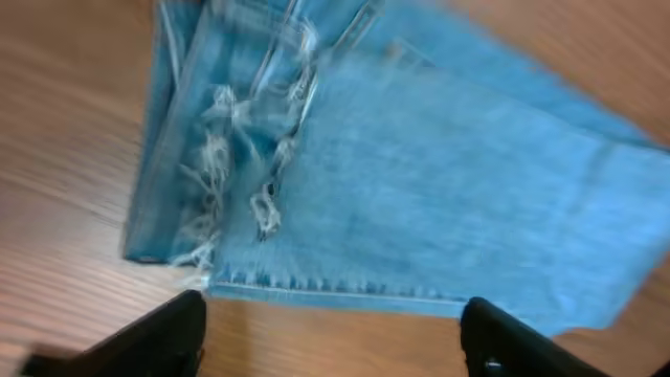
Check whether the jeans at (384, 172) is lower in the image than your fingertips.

No.

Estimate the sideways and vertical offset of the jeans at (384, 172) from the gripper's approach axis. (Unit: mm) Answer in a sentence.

To line the gripper up with the jeans at (384, 172) in its own frame, it should move 34 mm right and 21 mm down.

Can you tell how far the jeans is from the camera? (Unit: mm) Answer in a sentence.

Seen from the camera, the jeans lie at a depth of 235 mm.

